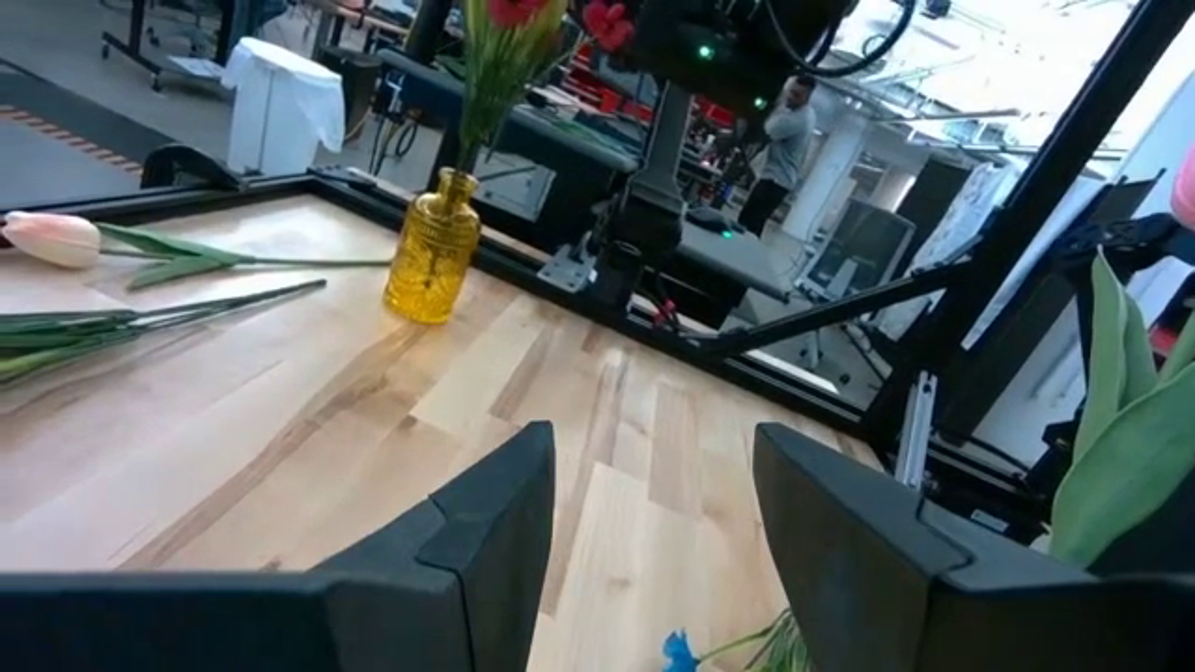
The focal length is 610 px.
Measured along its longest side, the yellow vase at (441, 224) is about 13.1 cm.
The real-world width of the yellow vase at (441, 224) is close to 6.0 cm.
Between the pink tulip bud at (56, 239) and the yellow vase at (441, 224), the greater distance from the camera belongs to the yellow vase.
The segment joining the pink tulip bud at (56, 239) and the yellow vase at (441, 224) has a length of 24.5 cm.
